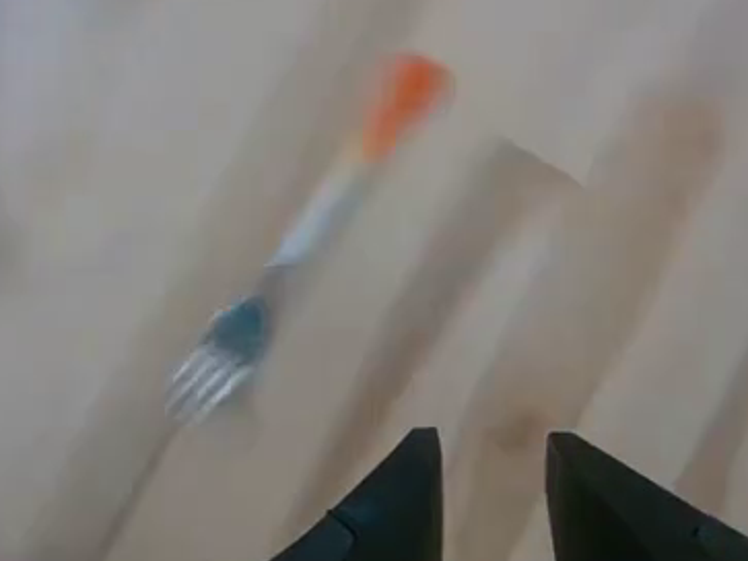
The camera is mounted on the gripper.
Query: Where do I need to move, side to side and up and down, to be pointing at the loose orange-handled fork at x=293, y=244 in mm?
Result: 67 millimetres left; 2 millimetres up
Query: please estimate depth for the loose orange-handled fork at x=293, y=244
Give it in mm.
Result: 265 millimetres
